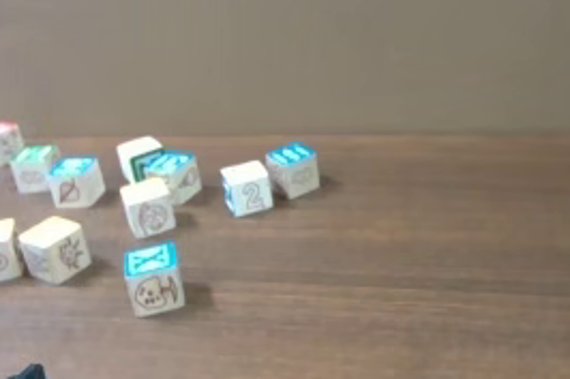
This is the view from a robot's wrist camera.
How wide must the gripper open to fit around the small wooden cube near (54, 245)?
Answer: 41 mm
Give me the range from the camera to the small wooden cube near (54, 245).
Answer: 447 mm
